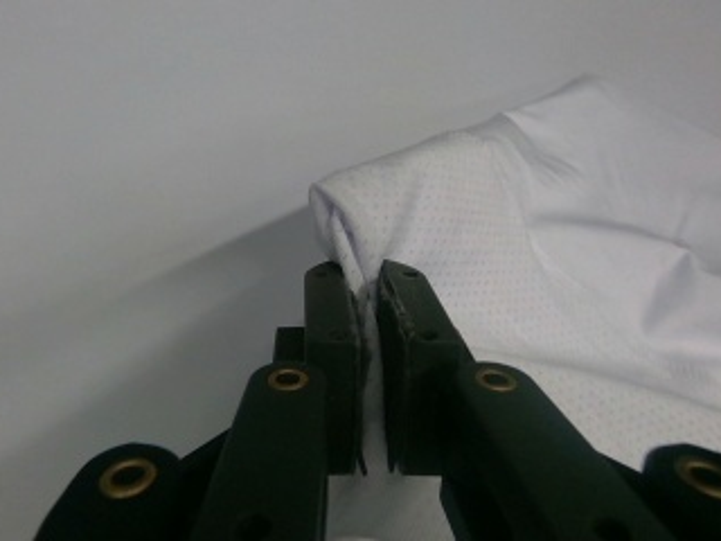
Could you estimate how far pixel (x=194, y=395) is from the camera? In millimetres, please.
125 mm.
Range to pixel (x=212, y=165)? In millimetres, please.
163 mm.
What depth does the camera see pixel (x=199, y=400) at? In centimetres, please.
12.5 cm.
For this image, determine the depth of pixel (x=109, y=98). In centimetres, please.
16.5 cm.
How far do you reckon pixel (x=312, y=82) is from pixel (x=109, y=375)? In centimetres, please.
13.5 cm.
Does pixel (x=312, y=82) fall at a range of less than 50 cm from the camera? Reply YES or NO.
YES.
